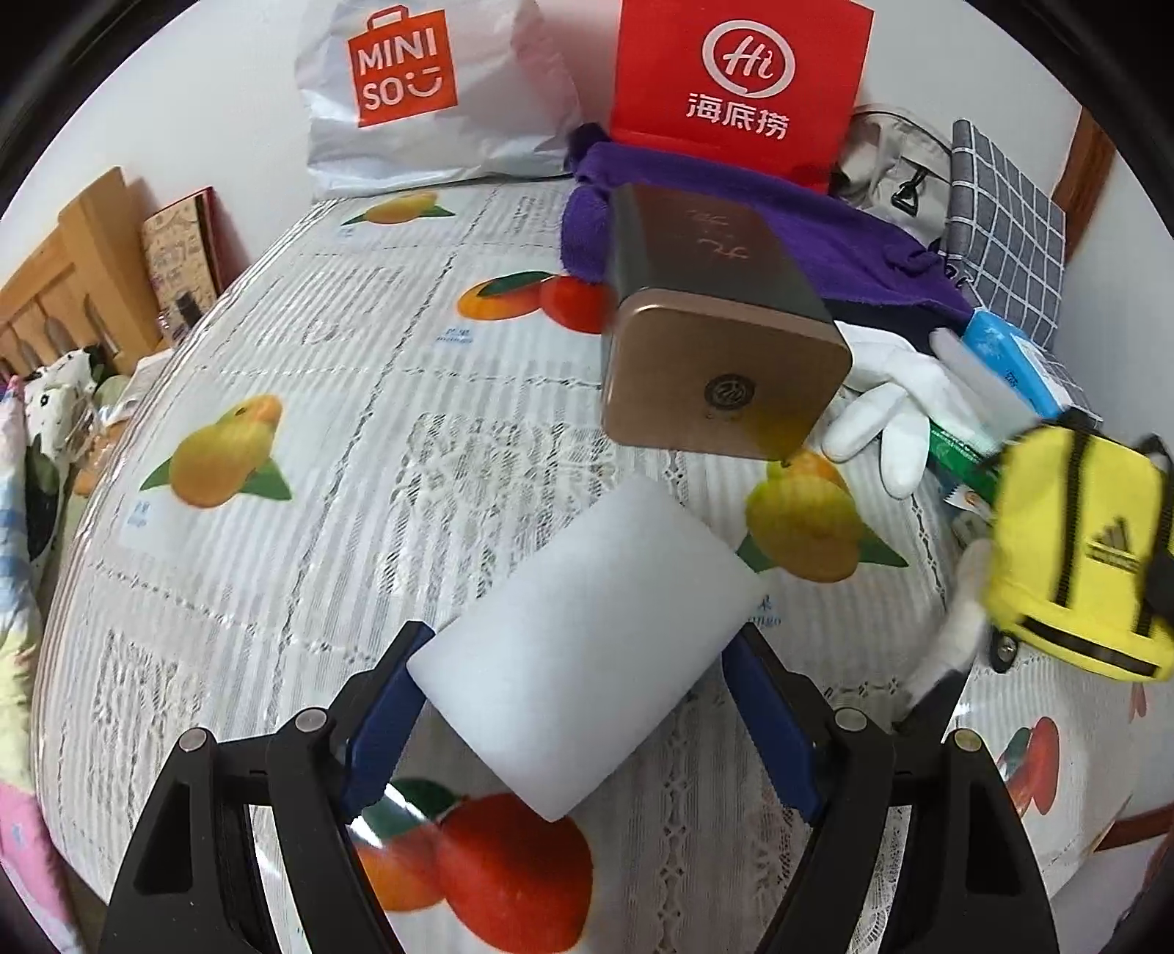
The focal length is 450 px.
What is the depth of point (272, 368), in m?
0.178
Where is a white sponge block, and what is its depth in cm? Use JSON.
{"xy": [588, 646], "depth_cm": 9.4}
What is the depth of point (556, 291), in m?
0.217
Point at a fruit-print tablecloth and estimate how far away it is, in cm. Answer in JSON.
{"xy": [294, 412], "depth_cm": 16.4}
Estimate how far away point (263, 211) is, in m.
0.409
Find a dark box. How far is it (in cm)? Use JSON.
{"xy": [720, 323], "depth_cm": 12.0}
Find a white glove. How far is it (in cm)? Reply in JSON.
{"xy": [896, 412], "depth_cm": 17.2}
